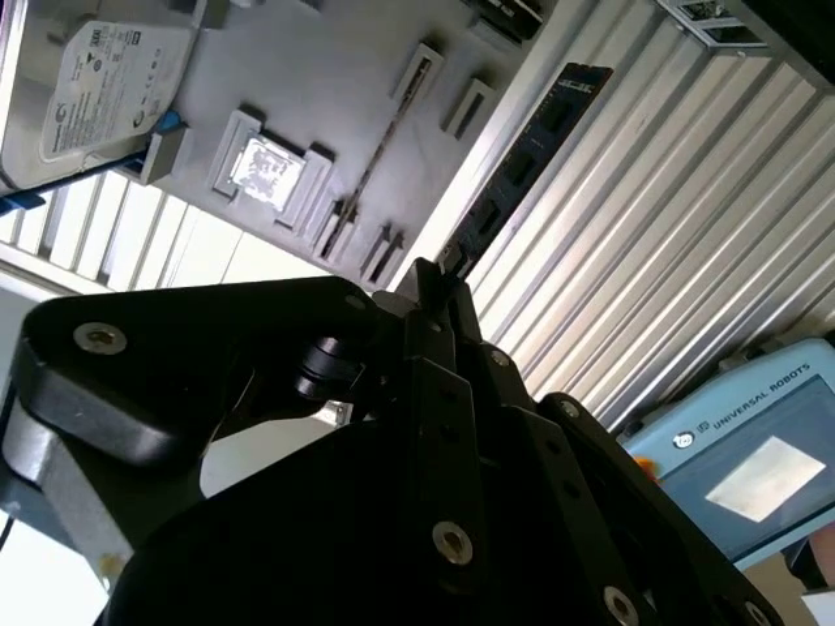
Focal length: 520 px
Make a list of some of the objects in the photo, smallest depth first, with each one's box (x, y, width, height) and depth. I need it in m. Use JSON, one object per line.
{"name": "black plastic part", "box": [440, 64, 172, 214], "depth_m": 0.132}
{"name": "silver CPU chip", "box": [231, 136, 74, 77], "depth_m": 0.317}

